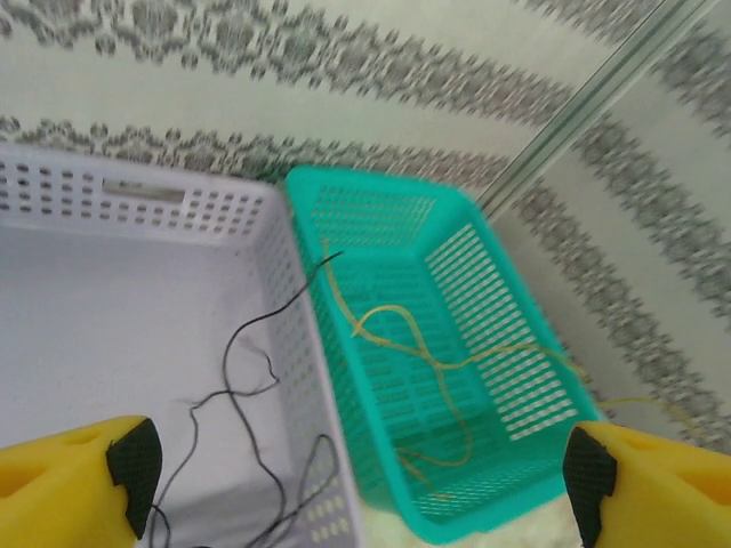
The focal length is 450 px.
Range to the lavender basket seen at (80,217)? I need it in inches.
15.7 inches
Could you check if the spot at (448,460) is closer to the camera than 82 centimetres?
yes
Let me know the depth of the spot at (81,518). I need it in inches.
2.8 inches
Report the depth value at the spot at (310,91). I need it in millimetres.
434 millimetres
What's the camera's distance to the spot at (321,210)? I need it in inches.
19.4 inches
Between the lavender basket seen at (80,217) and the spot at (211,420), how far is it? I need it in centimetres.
21.6 centimetres
